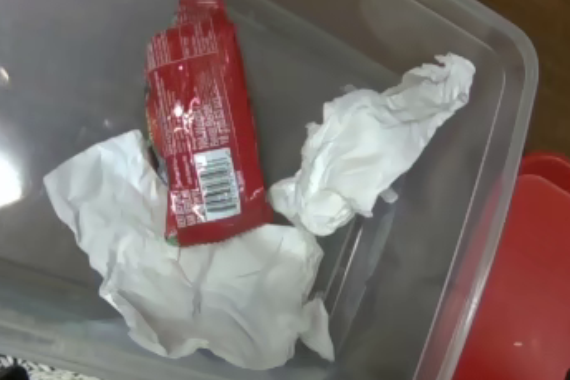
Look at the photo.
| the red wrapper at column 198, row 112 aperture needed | 0.047 m |
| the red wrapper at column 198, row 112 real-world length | 0.113 m |
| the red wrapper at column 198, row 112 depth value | 0.249 m |
